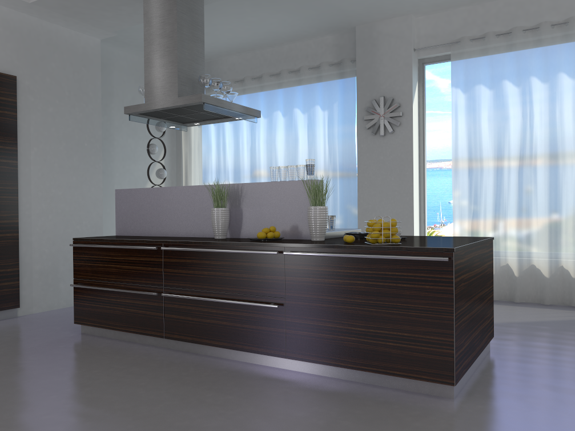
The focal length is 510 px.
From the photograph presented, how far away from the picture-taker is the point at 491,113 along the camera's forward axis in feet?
19.2

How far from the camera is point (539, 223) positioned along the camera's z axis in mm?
5633

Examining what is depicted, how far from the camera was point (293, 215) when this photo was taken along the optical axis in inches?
151

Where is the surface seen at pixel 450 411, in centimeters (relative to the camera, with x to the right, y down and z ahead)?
(86, 103, 266)

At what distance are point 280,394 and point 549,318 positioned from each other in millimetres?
3265

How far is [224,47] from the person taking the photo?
7.43 metres

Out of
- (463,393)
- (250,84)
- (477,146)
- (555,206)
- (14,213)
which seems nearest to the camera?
(463,393)

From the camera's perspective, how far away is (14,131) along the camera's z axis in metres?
5.20

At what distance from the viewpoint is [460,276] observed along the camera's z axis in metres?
2.91

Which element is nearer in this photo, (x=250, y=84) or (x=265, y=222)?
(x=265, y=222)

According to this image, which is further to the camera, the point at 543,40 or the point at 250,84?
the point at 250,84

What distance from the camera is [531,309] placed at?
536cm

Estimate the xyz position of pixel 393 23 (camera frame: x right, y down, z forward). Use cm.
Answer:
(134, -243, 639)

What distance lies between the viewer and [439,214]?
21.0 ft

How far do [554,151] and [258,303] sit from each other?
3973 millimetres

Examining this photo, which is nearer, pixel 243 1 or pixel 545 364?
pixel 545 364

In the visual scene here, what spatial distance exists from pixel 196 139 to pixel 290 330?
5.47 m

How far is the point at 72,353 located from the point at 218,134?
4727 millimetres

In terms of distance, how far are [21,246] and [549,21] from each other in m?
6.16

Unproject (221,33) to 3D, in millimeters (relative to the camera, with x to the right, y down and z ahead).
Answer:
(-890, -2473, 6862)

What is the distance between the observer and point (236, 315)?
355 cm

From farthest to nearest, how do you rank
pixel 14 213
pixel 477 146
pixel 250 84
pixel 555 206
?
pixel 250 84
pixel 477 146
pixel 555 206
pixel 14 213

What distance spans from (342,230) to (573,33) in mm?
3542
